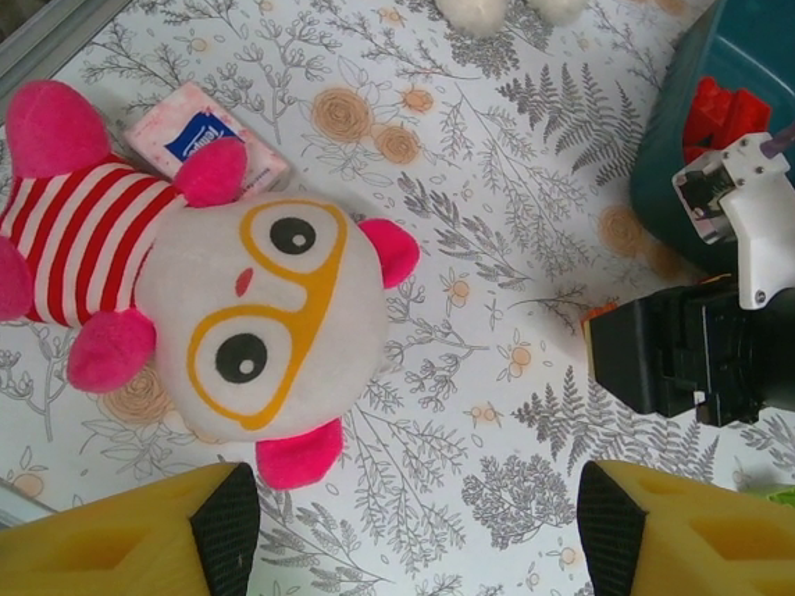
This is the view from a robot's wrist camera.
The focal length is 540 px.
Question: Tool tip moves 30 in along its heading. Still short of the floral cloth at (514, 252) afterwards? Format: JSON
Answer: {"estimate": false}

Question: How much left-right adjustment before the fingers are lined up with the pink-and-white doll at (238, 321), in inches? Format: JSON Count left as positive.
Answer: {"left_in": 2.8}

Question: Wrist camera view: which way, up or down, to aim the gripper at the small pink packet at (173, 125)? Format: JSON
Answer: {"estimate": "up"}

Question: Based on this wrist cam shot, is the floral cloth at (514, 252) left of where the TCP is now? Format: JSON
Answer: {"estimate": false}

